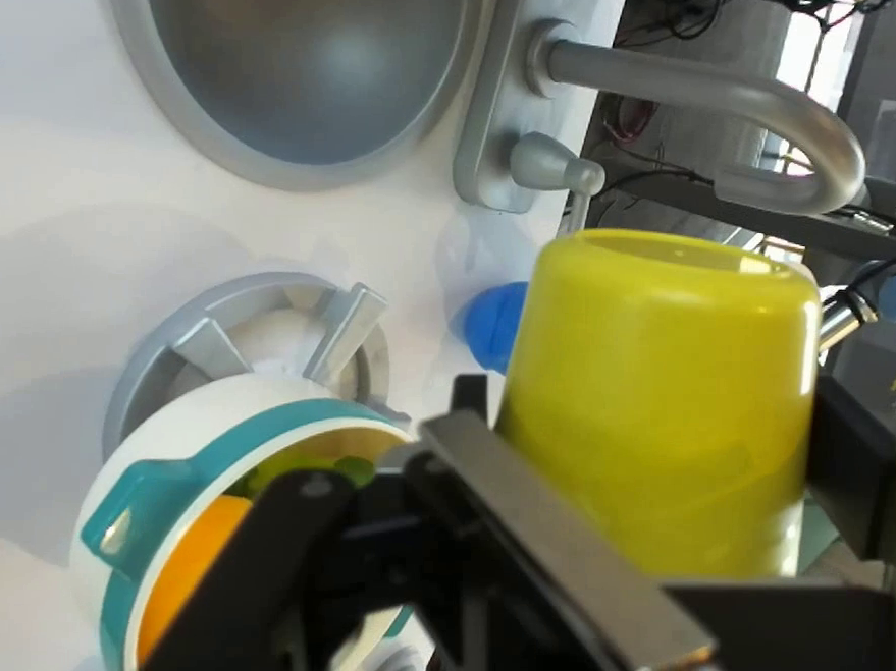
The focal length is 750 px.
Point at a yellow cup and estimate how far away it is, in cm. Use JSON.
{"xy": [661, 375], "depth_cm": 11.9}
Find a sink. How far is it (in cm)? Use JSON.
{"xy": [310, 51], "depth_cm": 30.2}
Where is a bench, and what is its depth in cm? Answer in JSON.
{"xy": [24, 132], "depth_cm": 22.9}
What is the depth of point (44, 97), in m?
0.230
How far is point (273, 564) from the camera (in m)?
0.091
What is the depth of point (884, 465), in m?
0.129
